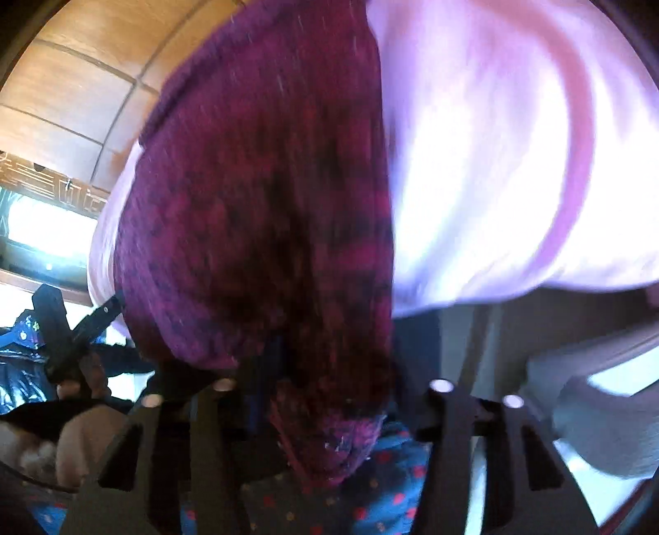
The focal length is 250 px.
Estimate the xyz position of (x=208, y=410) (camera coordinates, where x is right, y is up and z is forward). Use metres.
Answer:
(-0.035, -0.041, 0.062)

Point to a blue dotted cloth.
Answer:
(370, 494)

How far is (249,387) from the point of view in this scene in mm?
78

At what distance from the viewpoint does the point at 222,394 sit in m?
0.071

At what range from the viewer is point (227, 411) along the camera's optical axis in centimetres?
6.7

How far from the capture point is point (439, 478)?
0.131 ft

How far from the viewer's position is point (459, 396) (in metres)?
0.066

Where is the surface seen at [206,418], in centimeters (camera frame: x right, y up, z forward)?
(-3.5, -4.2, 5.9)

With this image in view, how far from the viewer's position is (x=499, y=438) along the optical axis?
0.052 meters

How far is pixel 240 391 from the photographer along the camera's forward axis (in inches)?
2.97

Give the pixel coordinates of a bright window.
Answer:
(45,231)

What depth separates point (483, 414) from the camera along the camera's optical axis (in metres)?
0.061
